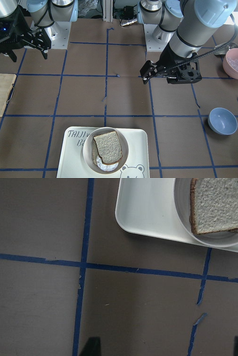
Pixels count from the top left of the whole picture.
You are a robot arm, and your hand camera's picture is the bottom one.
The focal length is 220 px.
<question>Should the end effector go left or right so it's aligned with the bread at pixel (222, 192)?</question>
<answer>Right.</answer>
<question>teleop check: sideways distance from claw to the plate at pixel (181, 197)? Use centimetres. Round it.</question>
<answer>5 cm right.</answer>
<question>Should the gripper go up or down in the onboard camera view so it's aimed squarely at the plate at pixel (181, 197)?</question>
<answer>Up.</answer>
